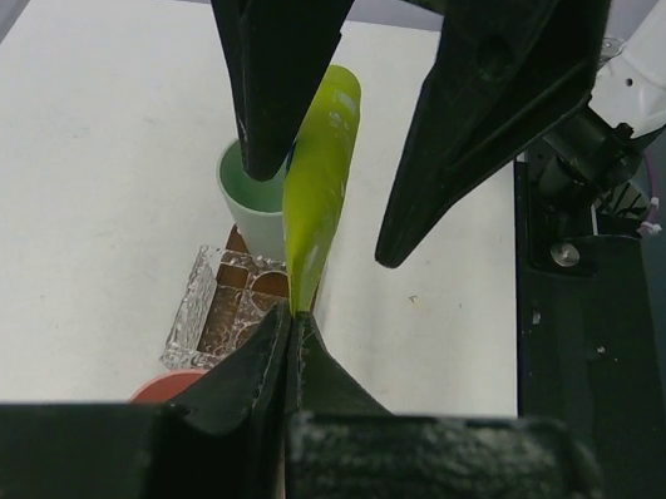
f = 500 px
depth from camera for the spot at 556,176 538 mm.
depth from camera for the spot at 162,326 481 mm.
depth from camera for the spot at 435,492 30 mm.
